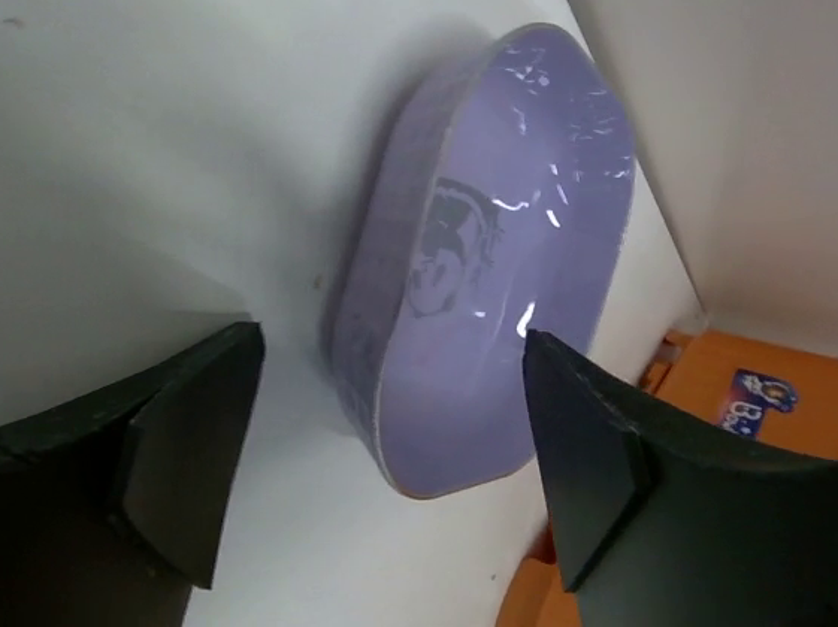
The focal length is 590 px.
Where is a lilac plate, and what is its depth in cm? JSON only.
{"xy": [496, 220], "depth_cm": 22.6}
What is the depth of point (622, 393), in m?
0.098
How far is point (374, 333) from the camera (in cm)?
14.3
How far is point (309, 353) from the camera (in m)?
0.166
